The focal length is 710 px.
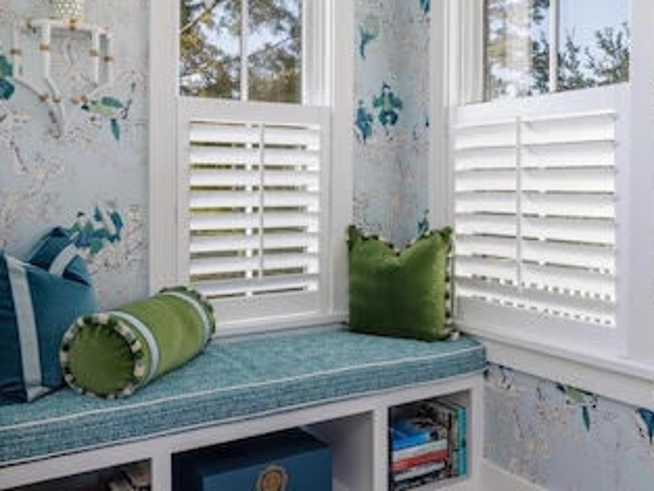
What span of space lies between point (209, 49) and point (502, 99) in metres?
1.08

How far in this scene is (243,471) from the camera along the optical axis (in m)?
2.16

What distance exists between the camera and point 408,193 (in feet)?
9.60

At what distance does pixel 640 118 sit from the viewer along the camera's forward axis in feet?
6.41

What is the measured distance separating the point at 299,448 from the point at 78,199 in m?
1.06

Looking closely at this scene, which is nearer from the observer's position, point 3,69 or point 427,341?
point 3,69

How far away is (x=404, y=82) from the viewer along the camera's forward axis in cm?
290

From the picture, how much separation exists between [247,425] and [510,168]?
47.1 inches

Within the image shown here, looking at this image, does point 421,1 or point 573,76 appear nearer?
point 573,76

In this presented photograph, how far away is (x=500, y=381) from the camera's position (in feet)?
8.26

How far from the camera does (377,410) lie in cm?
236

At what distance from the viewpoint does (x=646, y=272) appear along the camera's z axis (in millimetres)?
1965

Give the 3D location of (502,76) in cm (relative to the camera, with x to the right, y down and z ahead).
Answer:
(65, -63, 256)

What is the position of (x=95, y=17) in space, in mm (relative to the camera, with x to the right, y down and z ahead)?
(-748, -740, 2306)

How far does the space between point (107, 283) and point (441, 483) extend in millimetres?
1344

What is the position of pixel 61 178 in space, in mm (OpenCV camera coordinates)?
(-832, -214, 2281)

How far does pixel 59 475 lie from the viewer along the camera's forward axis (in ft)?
6.09

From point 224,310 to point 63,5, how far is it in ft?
3.74

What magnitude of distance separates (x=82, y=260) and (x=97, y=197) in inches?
8.7

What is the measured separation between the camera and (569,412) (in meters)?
2.26

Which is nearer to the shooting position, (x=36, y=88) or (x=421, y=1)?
(x=36, y=88)
